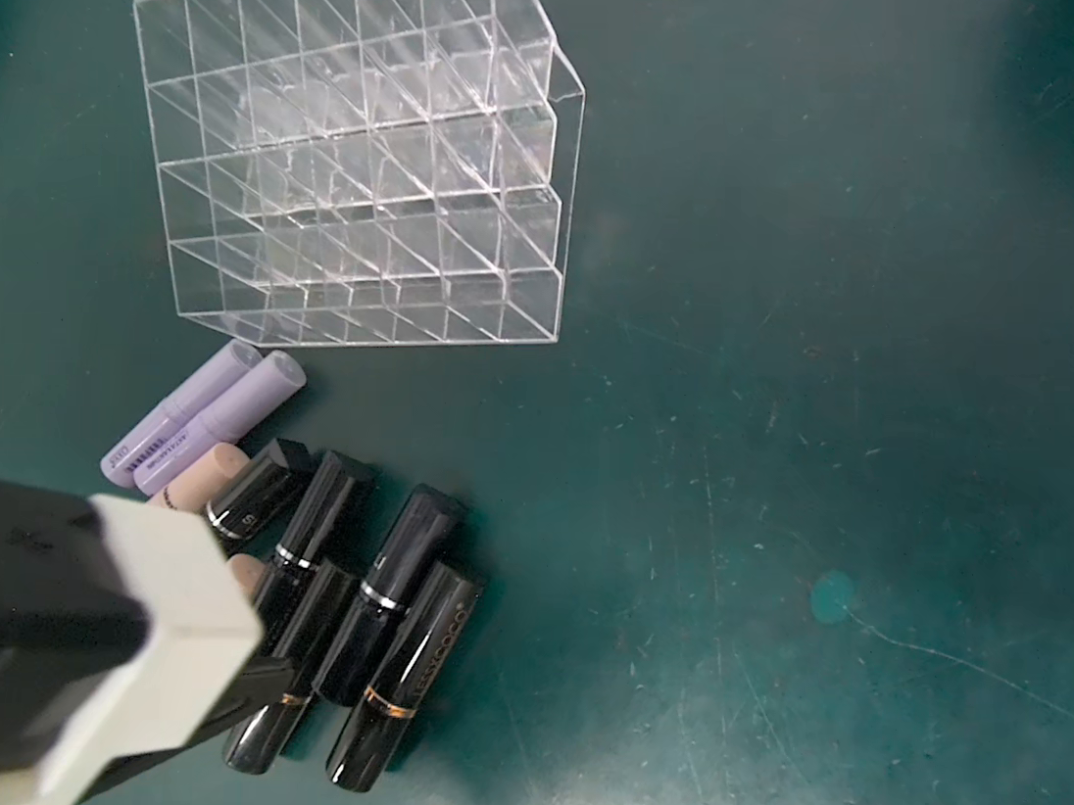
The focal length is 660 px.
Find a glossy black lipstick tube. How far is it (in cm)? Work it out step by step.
Location: (433, 514)
Opposite edges: (325, 697), (443, 495)
Span in the image = sqrt((443 - 325)^2 + (697 - 495)^2) = 234 px
Actual span ≈ 7.9 cm
Depth = focal length * actual span / span in the image = 660 * 7.9 / 234 = 22.3 cm
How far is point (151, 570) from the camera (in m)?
0.098
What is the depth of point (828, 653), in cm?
19.9
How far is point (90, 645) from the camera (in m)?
0.088
